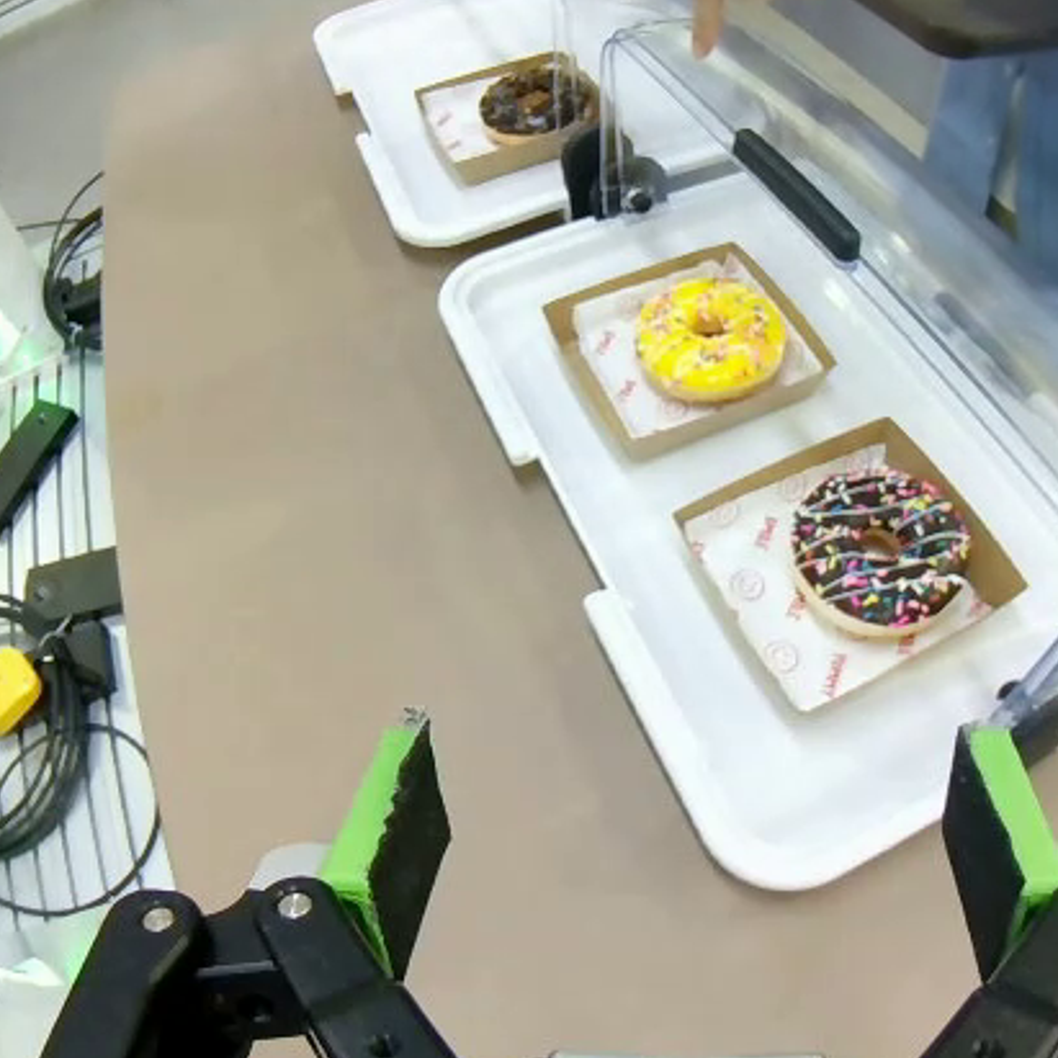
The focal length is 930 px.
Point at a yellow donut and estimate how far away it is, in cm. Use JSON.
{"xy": [706, 335], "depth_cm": 56.4}
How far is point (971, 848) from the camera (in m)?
0.117
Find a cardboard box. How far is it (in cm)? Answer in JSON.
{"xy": [776, 395], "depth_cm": 54.2}
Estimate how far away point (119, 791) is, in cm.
58.1
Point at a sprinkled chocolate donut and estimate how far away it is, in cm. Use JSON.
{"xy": [879, 541], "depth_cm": 45.9}
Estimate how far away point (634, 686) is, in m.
0.438
